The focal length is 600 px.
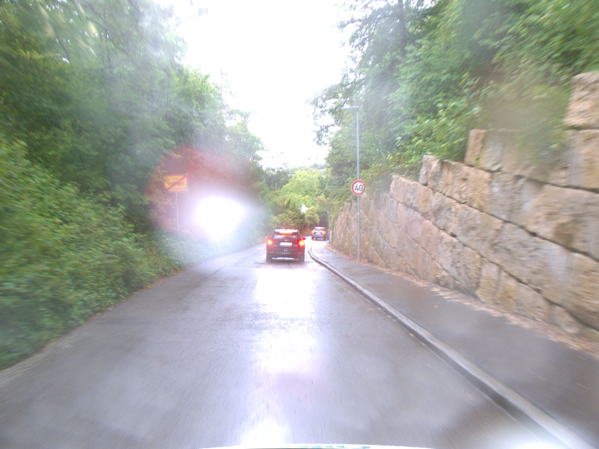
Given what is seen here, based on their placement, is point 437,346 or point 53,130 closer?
point 437,346

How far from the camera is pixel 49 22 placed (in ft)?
18.5

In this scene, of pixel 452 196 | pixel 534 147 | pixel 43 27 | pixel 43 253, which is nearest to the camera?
pixel 43 27

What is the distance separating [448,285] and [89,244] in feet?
23.7

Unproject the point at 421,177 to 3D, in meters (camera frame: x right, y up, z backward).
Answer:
(3.22, 1.17, -16.00)

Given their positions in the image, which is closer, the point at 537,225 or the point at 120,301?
the point at 537,225

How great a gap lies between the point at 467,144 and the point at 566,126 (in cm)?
450

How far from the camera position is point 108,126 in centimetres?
1810

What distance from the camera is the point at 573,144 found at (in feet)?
25.6

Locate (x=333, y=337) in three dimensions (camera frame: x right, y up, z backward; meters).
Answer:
(0.47, -1.47, -8.27)

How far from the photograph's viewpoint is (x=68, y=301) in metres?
8.90

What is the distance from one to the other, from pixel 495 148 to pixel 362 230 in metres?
15.7

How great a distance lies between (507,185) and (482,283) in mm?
1861

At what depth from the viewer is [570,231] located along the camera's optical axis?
7.64m

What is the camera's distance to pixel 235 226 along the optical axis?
44.0 m

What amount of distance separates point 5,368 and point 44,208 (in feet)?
21.0

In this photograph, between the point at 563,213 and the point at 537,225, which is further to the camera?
the point at 537,225

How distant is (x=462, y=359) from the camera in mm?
6481

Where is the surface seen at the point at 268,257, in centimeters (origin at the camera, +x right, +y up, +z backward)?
(-137, -139, -2644)

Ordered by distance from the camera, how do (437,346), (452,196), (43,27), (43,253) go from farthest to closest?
(452,196) → (43,253) → (437,346) → (43,27)

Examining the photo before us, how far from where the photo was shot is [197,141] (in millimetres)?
25590

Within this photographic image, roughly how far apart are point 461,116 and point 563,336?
20.7ft

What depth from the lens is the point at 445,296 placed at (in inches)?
451
